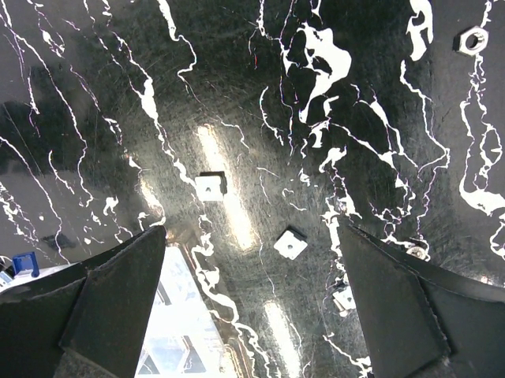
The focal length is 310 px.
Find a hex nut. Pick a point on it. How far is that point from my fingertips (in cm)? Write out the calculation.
Where the fingertips would meet: at (251, 232), depth: about 14.9 cm
Hex nut: at (476, 31), depth: about 16.4 cm
Ahead = object depth - fingertip depth = 16.4 - 14.9 = 1.5 cm
Right of the fingertips: about 12.0 cm
Down from the fingertips: about -10.5 cm
Straight-line distance = sqrt(ahead^2 + right^2 + down^2) = sqrt(1.5^2 + 12.0^2 + (-10.5)^2) = 16.0 cm
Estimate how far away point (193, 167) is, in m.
0.236
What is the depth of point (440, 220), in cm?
21.4
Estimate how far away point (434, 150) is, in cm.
19.6
